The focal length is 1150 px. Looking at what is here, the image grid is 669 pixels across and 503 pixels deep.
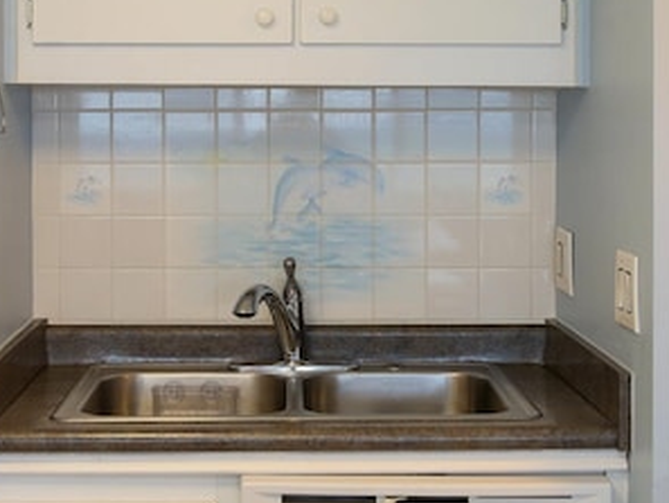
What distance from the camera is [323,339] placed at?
2538mm

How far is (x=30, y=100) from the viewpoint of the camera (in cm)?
249

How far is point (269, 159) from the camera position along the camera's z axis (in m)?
2.54

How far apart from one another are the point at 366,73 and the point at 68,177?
2.43 ft

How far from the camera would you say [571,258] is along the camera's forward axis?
7.95ft

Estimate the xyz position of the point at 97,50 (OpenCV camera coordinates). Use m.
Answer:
(-0.45, -0.38, 2.18)

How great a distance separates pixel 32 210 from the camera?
8.25 ft

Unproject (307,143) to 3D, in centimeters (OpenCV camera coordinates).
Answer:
(-6, -24, 254)

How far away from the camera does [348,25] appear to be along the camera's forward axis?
2.18m

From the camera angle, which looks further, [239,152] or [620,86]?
[239,152]

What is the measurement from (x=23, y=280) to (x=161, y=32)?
2.12 feet

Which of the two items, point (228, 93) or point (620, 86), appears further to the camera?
point (228, 93)

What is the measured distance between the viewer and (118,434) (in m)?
1.96

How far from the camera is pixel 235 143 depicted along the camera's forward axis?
2.53 meters

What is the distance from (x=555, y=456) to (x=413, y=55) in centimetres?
78

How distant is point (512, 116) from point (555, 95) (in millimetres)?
102

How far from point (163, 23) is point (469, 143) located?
0.77 m

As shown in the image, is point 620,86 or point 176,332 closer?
point 620,86

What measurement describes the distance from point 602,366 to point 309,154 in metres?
0.81

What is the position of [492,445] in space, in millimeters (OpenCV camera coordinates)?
(267, 329, 1992)

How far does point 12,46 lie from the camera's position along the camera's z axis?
2177 millimetres
